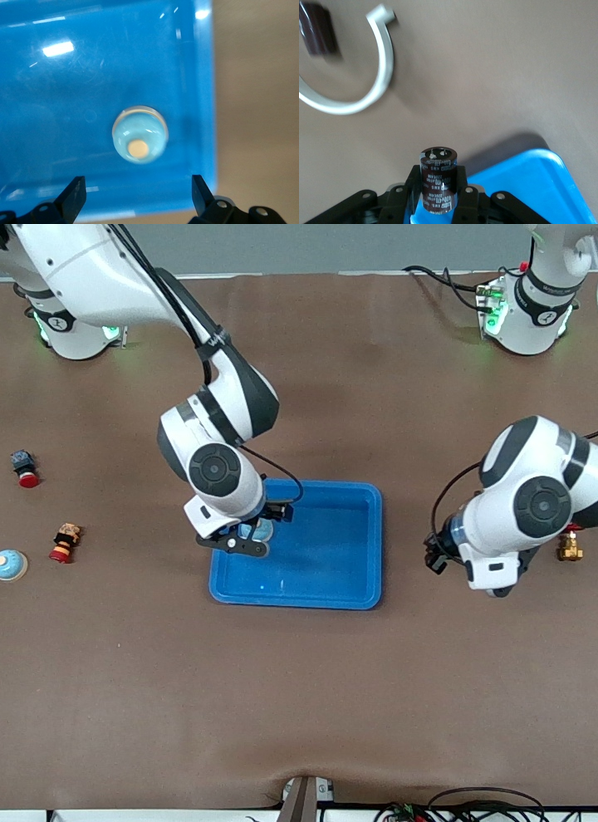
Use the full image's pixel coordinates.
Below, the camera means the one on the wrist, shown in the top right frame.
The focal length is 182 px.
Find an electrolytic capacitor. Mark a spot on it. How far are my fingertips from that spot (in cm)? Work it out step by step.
Where the fingertips would meet: at (438, 182), depth ≈ 16.4 cm
Electrolytic capacitor: at (437, 186), depth ≈ 13.5 cm
Forward = object depth - fingertip depth = 13.5 - 16.4 = -2.9 cm
Right of the fingertips ≈ 0.1 cm
Down from the fingertips ≈ -0.8 cm
Distance = √(forward² + right² + down²) = √((-2.9)² + 0.1² + (-0.8)²) = 3.0 cm
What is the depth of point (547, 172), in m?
0.280
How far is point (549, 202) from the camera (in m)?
0.301
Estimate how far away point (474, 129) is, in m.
0.271
